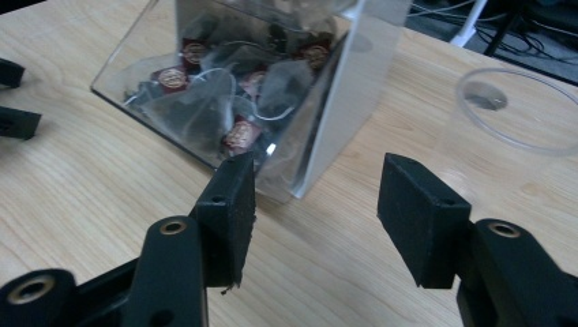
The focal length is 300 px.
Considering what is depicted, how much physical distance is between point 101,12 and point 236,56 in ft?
1.118

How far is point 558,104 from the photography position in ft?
0.573

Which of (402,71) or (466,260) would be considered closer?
(466,260)

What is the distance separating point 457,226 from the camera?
0.073m

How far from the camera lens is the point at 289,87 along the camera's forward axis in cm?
16.1

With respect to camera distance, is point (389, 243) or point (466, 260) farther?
point (389, 243)

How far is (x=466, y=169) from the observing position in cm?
19.4

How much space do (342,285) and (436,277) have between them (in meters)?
0.120

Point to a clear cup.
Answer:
(514,108)

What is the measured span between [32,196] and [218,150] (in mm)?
164

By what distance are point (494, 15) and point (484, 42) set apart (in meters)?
0.184

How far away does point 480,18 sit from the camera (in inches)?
61.69

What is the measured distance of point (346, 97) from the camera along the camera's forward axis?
19.3cm

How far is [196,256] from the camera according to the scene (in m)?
0.061

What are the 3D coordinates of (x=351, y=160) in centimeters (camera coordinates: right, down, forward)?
(5.4, -0.4, 25.4)

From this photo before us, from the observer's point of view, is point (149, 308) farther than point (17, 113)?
No

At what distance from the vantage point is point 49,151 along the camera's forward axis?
247 mm

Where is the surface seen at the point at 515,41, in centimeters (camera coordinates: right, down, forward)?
(119.9, -64.6, 154.2)
